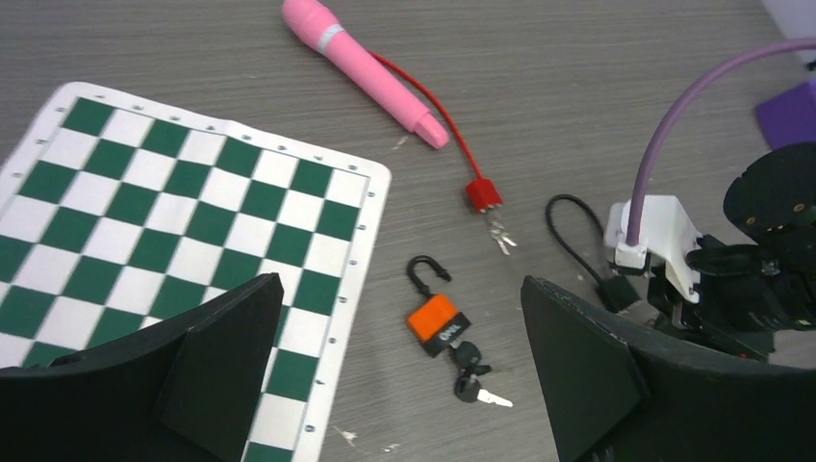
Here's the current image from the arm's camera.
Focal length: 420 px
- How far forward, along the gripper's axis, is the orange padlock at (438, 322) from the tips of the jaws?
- Estimated 9.5cm.
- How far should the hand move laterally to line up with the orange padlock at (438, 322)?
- I'd say 3.0cm right.
